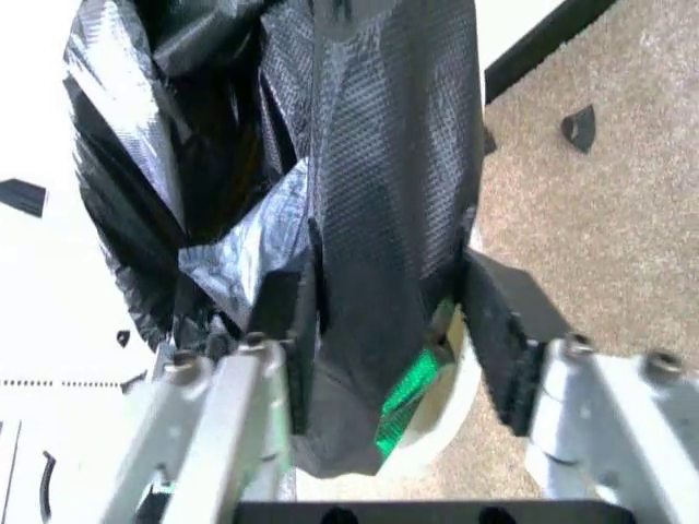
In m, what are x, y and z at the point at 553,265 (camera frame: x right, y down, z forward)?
(0.283, 0.001, 0.479)

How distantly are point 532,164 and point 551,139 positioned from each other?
0.034 m

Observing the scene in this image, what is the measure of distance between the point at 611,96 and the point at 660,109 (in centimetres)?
5.5

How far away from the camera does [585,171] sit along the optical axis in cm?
46.6

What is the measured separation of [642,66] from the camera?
0.437 m

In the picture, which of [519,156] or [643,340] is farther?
[519,156]

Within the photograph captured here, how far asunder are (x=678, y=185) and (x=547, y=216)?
0.136 meters

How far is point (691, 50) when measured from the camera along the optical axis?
16.00 inches

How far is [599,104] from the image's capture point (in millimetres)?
466

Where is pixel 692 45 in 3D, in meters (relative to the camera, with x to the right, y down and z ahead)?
(0.402, -0.191, 0.406)

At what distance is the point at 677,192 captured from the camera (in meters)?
0.396

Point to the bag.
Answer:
(382, 218)

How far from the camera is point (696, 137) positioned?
39.3 cm

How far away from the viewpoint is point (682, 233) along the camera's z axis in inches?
15.30

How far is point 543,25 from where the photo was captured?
19.21 inches

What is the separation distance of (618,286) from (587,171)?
0.121 metres
